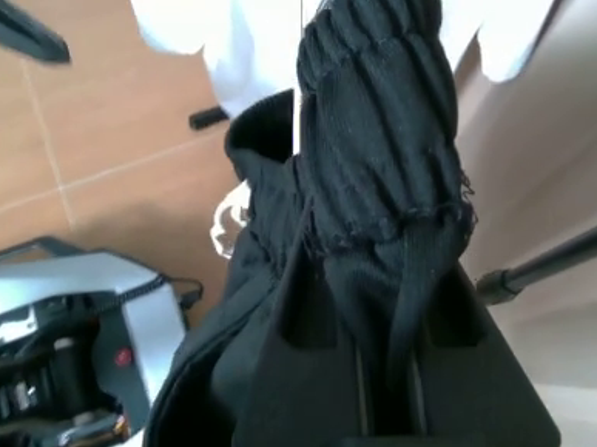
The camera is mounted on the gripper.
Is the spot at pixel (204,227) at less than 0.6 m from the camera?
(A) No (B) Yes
A

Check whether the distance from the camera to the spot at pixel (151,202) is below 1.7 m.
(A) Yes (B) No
A

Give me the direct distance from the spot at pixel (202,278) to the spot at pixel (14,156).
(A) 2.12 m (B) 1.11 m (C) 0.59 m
C

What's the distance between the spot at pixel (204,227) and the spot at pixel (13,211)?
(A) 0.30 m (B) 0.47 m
B

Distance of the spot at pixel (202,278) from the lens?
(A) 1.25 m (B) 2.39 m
A

